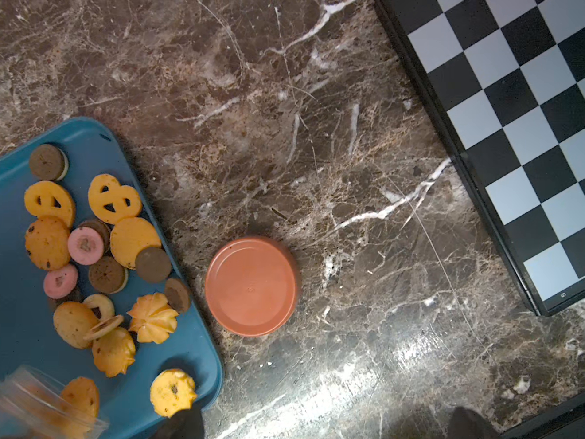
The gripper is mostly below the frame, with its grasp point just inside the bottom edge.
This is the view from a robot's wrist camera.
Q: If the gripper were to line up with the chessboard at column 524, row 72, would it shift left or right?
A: right
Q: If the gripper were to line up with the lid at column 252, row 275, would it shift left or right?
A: left
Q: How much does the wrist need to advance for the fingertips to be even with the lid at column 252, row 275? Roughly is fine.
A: ~16 cm
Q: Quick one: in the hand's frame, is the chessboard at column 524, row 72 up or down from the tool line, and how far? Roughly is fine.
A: up by 10 cm
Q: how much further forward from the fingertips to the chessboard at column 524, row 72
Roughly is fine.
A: ~21 cm
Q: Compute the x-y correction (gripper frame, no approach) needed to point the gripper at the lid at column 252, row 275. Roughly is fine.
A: left by 6 cm; down by 4 cm
